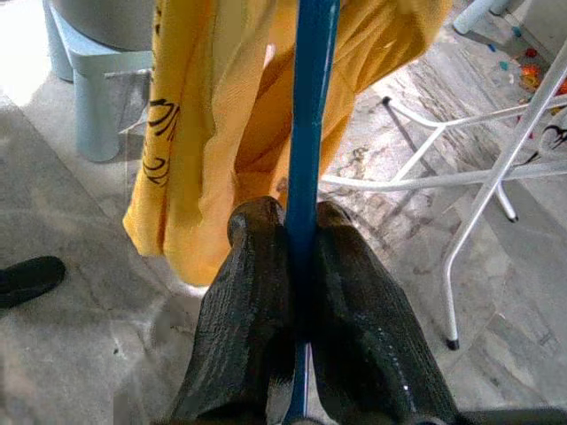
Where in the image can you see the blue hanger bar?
(312, 115)

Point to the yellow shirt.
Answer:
(204,150)

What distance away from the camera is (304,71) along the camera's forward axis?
7.1 centimetres

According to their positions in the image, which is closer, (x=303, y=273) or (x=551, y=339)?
(x=303, y=273)

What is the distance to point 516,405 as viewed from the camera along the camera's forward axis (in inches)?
34.92

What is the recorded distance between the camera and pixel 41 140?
2.504 feet

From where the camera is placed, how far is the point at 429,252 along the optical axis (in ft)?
3.25

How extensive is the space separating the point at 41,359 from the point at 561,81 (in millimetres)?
947

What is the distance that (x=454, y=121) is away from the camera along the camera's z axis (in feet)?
3.23

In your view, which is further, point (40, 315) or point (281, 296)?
point (40, 315)

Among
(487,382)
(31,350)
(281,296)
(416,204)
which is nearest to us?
(281,296)

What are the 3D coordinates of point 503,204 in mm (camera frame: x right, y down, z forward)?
(699, -14, 1128)

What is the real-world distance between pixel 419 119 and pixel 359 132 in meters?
0.18

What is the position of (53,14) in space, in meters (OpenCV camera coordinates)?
(-0.384, -0.325, 0.600)

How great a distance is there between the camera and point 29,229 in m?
0.69

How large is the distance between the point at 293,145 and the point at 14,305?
74.9cm

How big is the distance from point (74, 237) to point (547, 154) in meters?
0.92

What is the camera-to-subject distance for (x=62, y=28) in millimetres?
573

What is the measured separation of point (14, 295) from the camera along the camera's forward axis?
0.62 m
